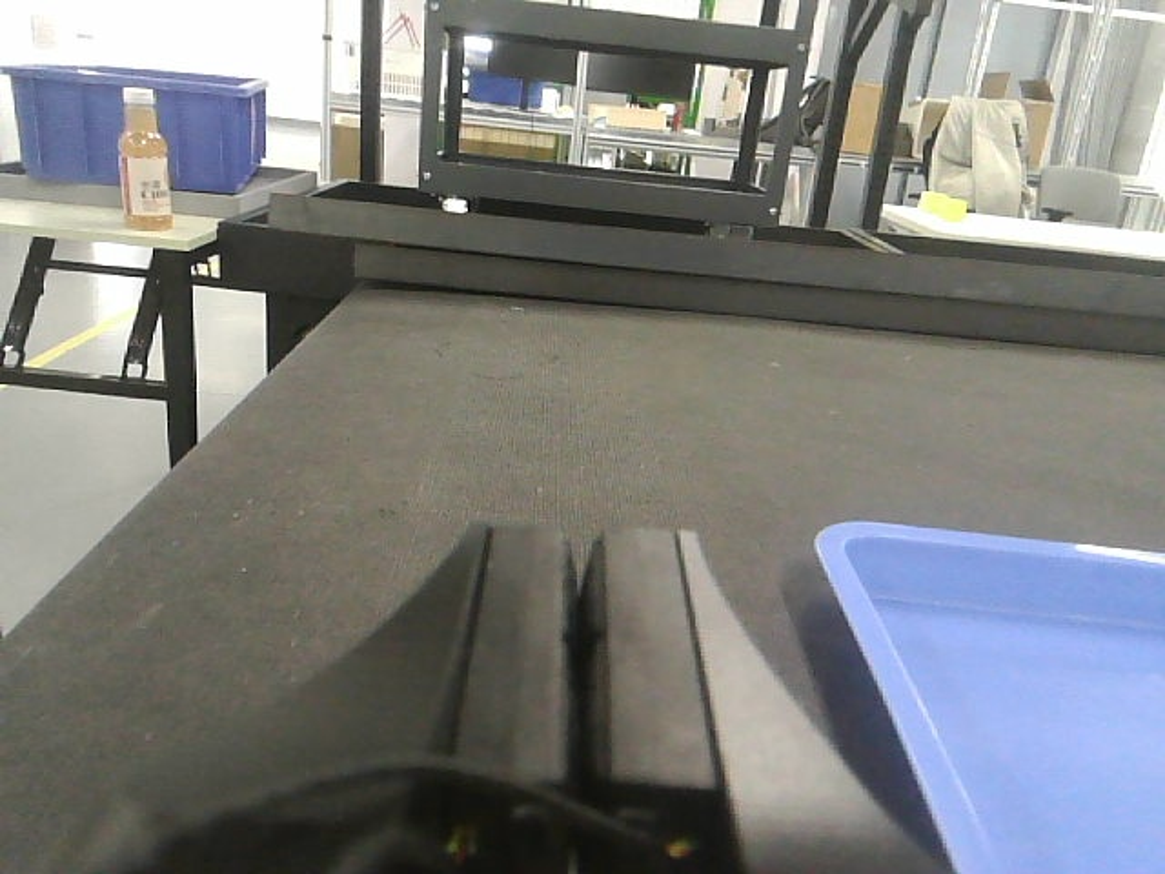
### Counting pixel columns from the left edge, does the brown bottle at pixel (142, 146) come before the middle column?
Yes.

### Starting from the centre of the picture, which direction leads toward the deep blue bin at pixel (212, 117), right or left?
Left.

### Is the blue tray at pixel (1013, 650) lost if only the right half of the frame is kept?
No.

